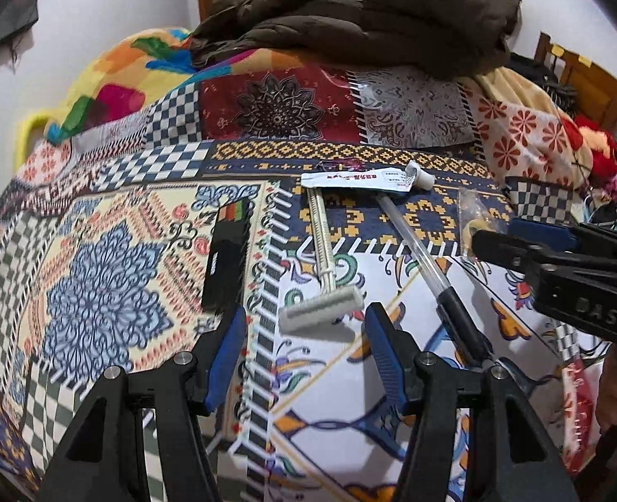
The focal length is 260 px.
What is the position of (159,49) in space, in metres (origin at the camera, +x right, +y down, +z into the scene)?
(-0.376, -0.506, 0.408)

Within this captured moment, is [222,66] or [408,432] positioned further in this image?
[222,66]

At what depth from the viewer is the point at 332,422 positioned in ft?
0.325

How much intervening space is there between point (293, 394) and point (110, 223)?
0.192 metres

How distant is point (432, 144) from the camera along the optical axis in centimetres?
26.6

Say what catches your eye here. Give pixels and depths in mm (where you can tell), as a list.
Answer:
- white disposable razor (322,301): 117 mm
- clear pen (427,267)
- black box (226,259): 146 mm
- flattened white tube (364,180): 173 mm
- colourful blanket (131,75): 331 mm
- brown quilted coat (368,21)

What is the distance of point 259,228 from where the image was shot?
162mm

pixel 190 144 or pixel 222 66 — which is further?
pixel 222 66

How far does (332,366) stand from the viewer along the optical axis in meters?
0.115

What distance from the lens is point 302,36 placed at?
0.235 metres

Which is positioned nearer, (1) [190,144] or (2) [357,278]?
(2) [357,278]

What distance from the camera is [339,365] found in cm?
11.5

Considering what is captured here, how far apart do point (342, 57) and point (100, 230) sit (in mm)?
326

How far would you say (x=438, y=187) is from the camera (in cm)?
18.9

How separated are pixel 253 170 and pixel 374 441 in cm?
20.0

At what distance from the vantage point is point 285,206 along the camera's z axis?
173 millimetres

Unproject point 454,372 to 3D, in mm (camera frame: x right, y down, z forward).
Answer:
(48, 40, 67)

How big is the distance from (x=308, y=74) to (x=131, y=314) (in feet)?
1.016
